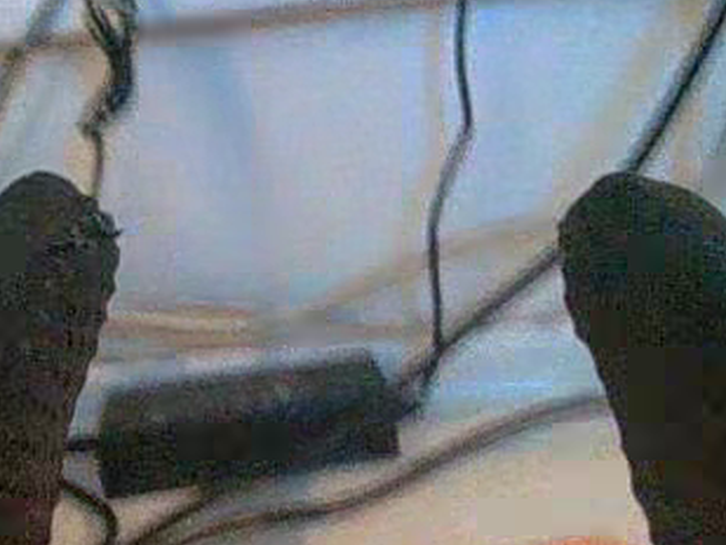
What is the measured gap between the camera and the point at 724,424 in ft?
0.254

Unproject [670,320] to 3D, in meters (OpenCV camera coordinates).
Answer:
(0.026, 0.004, 0.086)

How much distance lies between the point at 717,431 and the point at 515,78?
1.276ft

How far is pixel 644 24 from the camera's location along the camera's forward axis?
0.446m

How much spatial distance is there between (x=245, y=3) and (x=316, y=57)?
0.142ft

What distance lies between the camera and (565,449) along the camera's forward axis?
1.414 feet

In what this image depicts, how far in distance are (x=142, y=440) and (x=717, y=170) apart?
289 mm

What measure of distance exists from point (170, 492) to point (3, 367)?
368mm

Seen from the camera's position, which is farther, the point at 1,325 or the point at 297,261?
the point at 297,261

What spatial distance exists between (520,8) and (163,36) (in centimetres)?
17.1

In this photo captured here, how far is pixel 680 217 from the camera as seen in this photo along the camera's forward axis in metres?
0.091

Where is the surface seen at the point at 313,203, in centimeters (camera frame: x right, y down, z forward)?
(-2.4, -3.4, 46.5)

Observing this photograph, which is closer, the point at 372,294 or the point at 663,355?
the point at 663,355

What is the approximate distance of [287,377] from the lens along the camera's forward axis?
0.453m

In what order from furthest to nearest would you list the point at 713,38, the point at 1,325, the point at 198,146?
the point at 198,146 → the point at 713,38 → the point at 1,325

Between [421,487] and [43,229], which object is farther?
[421,487]

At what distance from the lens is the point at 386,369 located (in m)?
0.466

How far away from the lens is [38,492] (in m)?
0.080

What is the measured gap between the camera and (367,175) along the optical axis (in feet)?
1.515

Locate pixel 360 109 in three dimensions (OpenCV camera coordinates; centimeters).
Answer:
(-0.1, -7.8, 45.4)

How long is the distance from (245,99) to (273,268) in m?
0.085

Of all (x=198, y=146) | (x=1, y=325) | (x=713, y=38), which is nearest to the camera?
(x=1, y=325)

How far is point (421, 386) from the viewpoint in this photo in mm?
462
